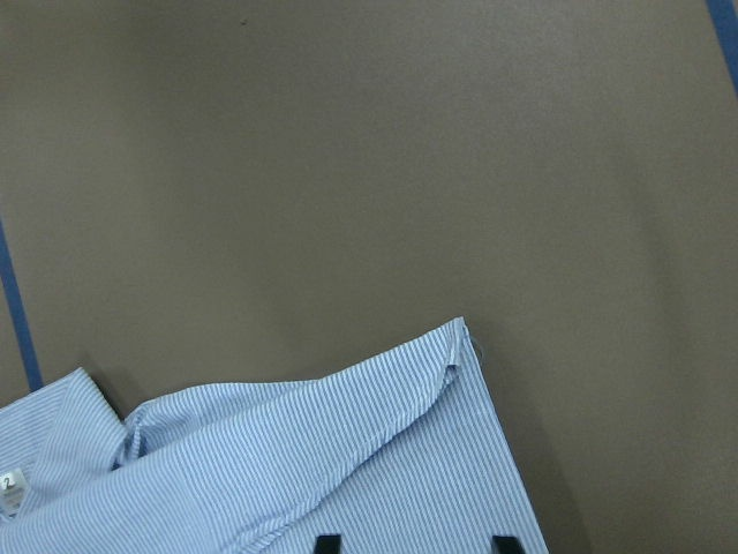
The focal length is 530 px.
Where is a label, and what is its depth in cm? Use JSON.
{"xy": [14, 485], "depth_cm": 30.9}
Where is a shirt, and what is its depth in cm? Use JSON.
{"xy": [385, 455], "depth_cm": 26.1}
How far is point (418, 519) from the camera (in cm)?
25.4
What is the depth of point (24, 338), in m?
0.31
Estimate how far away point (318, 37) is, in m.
0.27
